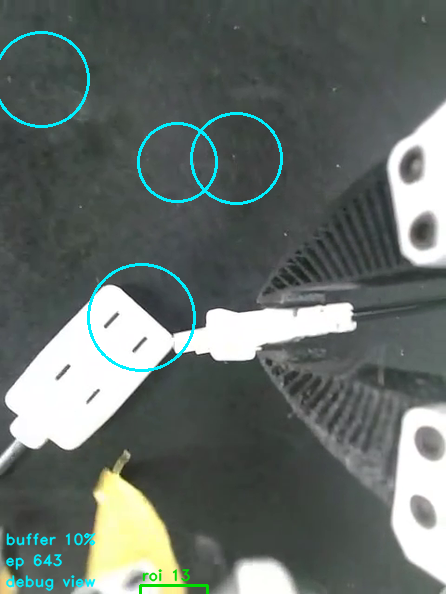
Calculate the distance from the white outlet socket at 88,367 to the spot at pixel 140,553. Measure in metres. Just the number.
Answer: 0.054
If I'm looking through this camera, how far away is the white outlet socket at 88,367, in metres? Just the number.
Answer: 0.131
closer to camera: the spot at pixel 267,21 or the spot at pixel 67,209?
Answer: spot at pixel 67,209
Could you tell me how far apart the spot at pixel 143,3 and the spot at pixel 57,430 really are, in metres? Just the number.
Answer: 0.154
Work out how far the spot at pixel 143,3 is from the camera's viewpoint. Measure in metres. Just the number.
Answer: 0.156
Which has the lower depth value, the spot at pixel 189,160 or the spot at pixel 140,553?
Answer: spot at pixel 140,553
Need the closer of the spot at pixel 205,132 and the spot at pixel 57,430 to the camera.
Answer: spot at pixel 57,430
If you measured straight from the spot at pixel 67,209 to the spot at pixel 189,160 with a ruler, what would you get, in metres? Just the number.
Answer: 0.049
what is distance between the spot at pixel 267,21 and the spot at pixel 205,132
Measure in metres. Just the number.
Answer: 0.054
